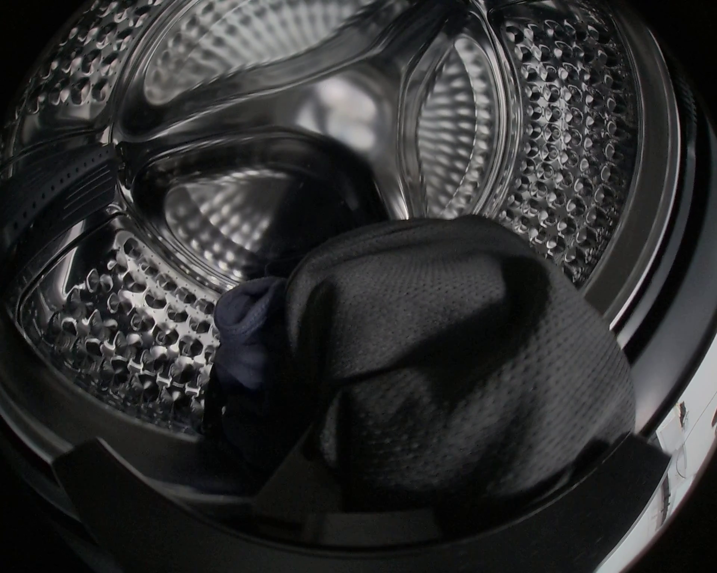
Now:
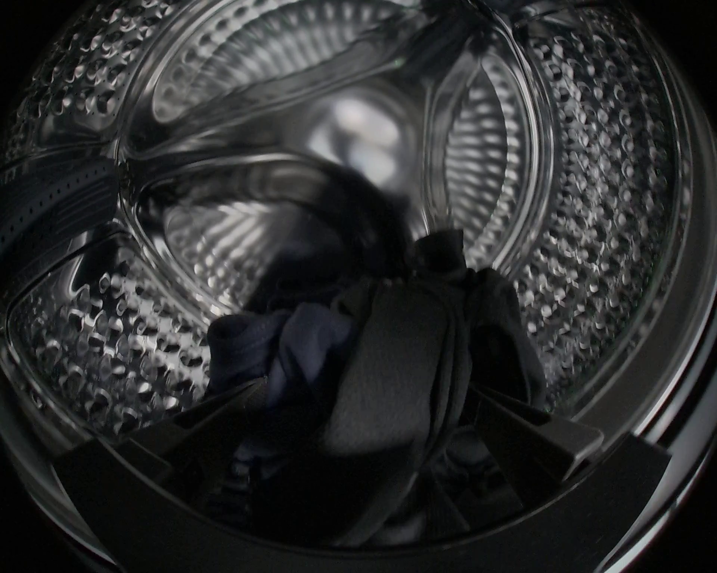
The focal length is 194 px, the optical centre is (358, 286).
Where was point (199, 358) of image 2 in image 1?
[205, 323]
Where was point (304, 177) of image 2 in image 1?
[293, 150]
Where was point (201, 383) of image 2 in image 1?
[212, 345]
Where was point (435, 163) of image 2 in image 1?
[409, 134]
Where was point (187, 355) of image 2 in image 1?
[195, 322]
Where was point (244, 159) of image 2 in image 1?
[237, 137]
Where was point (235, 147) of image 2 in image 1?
[227, 127]
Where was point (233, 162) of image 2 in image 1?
[226, 141]
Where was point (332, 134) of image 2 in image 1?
[317, 111]
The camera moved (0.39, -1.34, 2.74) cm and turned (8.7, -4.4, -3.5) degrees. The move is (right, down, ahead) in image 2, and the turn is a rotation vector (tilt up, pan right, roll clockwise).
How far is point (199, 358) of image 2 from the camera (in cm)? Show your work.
Same point in image 1: (205, 323)
Lens distortion: too large to triangulate
Estimated depth: about 15.3 cm
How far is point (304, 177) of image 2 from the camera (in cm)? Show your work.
Same point in image 1: (293, 150)
Lens distortion: too large to triangulate
Estimated depth: about 14.0 cm
